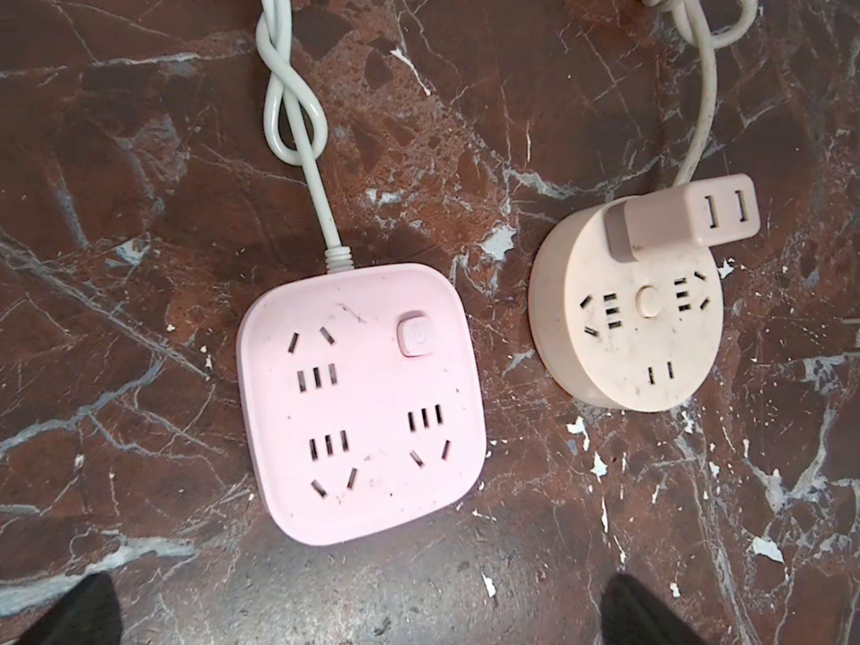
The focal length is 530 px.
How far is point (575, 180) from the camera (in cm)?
29.1
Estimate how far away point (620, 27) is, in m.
0.309
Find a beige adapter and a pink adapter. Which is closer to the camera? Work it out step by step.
Beige adapter: at (627, 295), depth: about 26.1 cm
Pink adapter: at (354, 344), depth: about 21.3 cm
Compare the depths: 21.3 < 26.1
Closer: pink adapter
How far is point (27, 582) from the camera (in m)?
0.199
